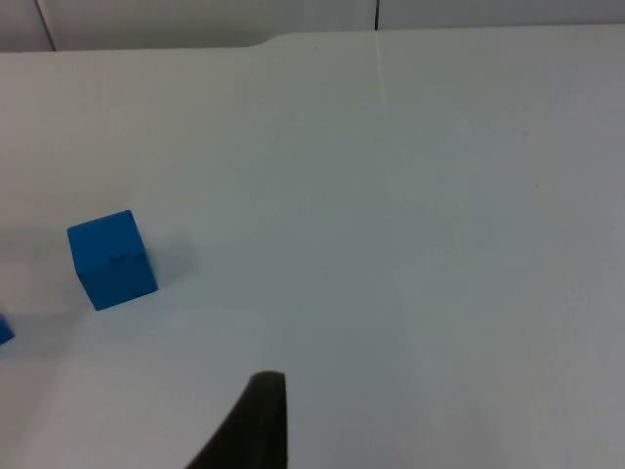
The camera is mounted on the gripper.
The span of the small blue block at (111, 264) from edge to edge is 4.9 cm.
